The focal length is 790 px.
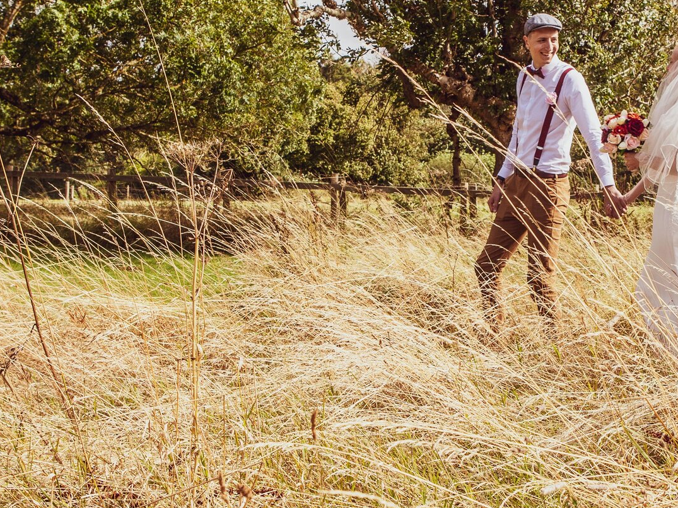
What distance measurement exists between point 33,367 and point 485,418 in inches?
79.0

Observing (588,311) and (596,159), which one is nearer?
(588,311)

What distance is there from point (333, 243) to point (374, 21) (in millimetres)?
7193

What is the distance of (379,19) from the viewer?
1202cm

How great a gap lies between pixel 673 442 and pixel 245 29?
14053mm

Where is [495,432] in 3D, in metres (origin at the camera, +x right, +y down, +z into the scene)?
(0.48, 0.54, 2.40)

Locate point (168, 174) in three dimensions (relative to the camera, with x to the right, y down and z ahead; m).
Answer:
(-0.56, -0.28, 2.90)

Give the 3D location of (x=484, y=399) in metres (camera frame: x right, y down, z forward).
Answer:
(0.49, 0.48, 2.62)

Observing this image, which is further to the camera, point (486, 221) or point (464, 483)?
point (486, 221)

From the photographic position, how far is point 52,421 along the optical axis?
9.81 ft

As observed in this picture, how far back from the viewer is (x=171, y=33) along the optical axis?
547 inches

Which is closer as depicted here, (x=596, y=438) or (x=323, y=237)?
(x=596, y=438)

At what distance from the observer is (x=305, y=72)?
16172 millimetres

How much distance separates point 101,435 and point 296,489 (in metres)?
0.72

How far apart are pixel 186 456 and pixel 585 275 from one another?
1650mm

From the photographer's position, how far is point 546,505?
1998mm

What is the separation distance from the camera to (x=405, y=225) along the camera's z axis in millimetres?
5953

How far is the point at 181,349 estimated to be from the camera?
10.4 ft

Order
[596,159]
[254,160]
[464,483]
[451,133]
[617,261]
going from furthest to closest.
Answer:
1. [451,133]
2. [254,160]
3. [596,159]
4. [617,261]
5. [464,483]

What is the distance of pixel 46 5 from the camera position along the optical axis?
13153mm

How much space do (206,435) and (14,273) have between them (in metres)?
3.13

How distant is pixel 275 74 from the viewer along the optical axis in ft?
51.2

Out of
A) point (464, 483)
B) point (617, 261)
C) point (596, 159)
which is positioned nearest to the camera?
point (464, 483)
